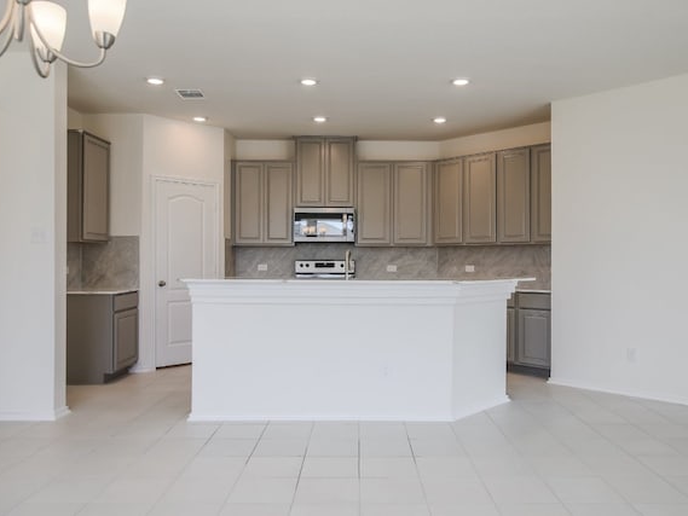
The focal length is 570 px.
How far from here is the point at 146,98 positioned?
5289 mm

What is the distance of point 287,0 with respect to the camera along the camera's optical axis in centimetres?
328

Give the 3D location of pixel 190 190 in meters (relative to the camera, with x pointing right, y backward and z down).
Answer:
(-1.67, -6.21, -0.74)

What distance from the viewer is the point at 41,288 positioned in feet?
13.5

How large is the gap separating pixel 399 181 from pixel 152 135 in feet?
9.14

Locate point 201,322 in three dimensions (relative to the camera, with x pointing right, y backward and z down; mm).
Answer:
(-1005, -4036, 452)

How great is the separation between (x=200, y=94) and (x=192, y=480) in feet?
11.4

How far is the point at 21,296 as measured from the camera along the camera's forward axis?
4102 mm

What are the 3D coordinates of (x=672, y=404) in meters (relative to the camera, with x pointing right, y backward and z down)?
(2.61, -4.43, 1.16)

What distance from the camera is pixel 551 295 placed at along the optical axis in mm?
5274

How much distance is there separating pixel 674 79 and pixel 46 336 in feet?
17.1

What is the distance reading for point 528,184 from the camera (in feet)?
19.2

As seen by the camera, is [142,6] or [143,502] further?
[142,6]

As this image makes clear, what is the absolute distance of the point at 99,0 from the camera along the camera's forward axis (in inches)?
85.6

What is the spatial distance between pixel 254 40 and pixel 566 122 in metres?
2.97

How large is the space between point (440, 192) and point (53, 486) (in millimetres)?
4977

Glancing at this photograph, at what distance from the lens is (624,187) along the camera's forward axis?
480cm

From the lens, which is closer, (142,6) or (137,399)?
(142,6)

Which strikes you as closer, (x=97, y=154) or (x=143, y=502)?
(x=143, y=502)

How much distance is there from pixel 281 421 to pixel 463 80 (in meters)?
3.04

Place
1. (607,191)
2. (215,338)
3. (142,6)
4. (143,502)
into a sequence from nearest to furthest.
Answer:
(143,502), (142,6), (215,338), (607,191)

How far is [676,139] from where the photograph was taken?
4516 millimetres

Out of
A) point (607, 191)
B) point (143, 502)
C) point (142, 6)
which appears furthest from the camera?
point (607, 191)
